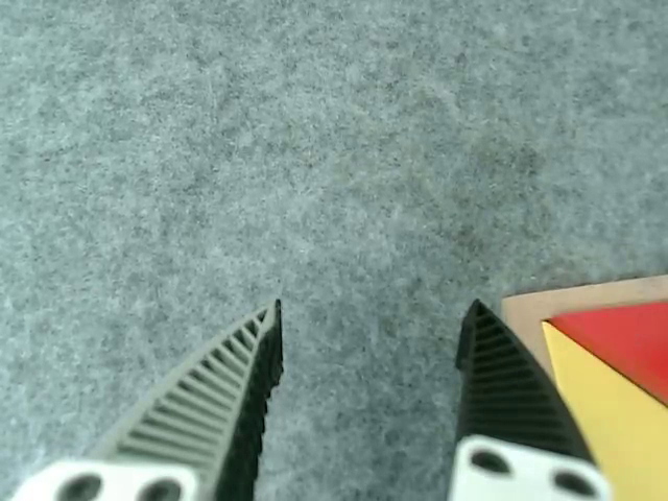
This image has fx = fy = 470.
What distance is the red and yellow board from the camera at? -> 5.9 inches
